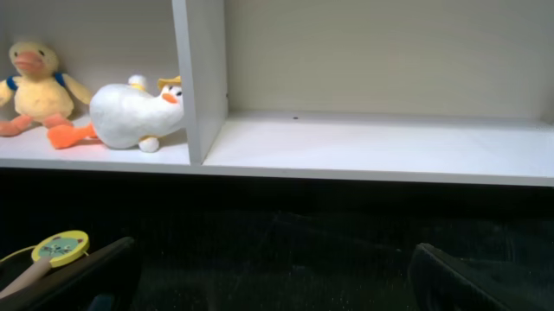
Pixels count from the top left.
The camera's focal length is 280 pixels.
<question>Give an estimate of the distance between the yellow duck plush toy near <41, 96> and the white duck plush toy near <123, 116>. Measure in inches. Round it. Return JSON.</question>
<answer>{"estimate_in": 6}</answer>
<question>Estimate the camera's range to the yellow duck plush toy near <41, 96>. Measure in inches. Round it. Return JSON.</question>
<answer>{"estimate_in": 15}</answer>
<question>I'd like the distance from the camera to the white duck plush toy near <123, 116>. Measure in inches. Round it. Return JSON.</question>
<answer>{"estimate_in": 12}</answer>
